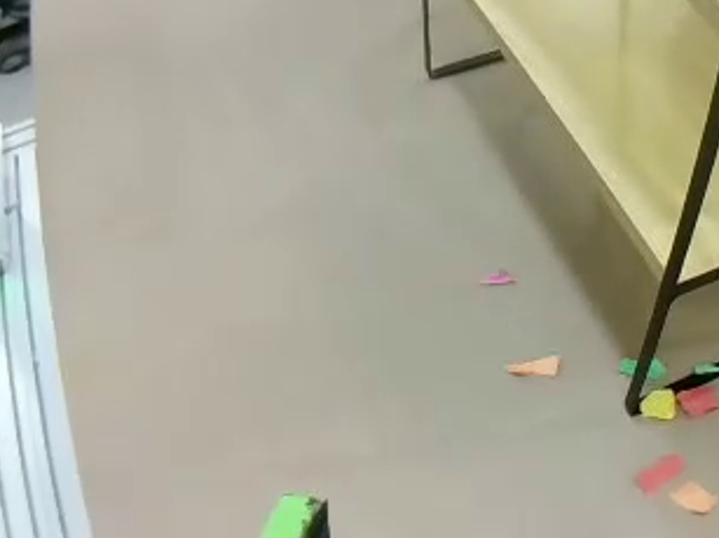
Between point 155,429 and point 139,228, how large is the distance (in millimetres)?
217

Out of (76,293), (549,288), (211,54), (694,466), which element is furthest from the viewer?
(211,54)

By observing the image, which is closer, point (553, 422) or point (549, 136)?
point (553, 422)

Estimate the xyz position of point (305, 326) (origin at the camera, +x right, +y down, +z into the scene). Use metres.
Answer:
(-0.044, 0.045, 0.677)

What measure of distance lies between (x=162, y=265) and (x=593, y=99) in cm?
41.3

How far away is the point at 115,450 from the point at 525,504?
0.32 meters

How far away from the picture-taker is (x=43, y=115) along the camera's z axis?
0.94 m

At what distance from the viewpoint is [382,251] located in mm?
701

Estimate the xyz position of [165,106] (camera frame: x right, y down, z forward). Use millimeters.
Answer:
(-210, -171, 889)

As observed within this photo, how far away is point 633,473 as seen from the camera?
53.5 cm

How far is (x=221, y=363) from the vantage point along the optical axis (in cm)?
67.7

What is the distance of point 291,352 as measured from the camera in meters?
0.67

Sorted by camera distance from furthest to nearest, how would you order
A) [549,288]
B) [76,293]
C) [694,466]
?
[76,293]
[549,288]
[694,466]

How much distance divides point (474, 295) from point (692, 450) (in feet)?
0.68

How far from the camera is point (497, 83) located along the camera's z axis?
787 mm

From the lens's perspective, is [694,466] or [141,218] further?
[141,218]

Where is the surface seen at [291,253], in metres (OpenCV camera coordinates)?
(-0.058, -0.013, 0.724)

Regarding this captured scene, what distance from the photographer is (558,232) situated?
0.67 metres

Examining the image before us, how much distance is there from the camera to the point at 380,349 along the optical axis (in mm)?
647

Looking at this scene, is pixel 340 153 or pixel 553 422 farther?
pixel 340 153

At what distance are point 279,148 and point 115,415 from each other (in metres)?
0.29

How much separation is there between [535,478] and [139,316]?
14.47 inches

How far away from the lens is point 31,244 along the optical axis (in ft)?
3.17
